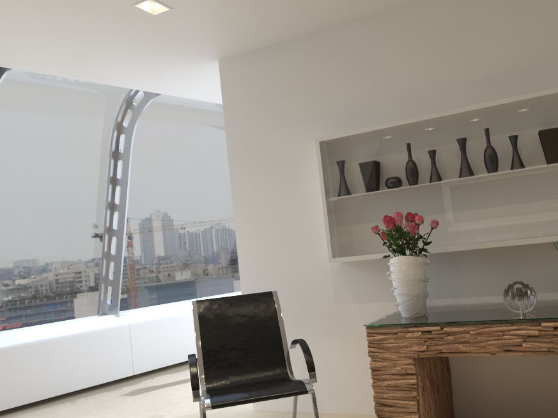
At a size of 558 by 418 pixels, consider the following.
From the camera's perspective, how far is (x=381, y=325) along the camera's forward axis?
3.26 metres

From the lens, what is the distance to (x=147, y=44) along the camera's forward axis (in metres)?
4.31

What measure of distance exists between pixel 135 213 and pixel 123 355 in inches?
65.3

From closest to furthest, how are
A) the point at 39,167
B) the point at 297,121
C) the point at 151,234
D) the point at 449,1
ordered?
1. the point at 449,1
2. the point at 297,121
3. the point at 39,167
4. the point at 151,234

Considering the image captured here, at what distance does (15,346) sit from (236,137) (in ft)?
9.90

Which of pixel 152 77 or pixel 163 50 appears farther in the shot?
pixel 152 77

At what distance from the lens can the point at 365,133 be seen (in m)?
3.97

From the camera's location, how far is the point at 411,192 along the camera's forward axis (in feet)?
12.5

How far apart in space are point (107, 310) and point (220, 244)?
1897 mm

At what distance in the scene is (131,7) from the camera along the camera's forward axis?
3.67 metres

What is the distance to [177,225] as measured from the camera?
7.40 meters

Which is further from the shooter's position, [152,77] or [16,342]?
[16,342]

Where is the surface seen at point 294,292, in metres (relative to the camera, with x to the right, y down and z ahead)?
(0.12, 0.65, 4.42)

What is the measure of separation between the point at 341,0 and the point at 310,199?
4.78ft

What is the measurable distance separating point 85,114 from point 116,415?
3134 mm

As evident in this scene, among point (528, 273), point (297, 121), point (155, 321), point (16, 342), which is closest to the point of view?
point (528, 273)

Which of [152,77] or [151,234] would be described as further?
[151,234]

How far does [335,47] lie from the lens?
4.28m

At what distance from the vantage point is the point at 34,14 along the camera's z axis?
3639 millimetres

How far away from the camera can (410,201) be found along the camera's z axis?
3807 millimetres

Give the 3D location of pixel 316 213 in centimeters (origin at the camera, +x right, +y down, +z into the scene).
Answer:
(29, 4, 433)

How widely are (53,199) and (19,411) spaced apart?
84.2 inches

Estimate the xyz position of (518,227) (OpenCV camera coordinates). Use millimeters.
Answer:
(1479, 113, 3474)
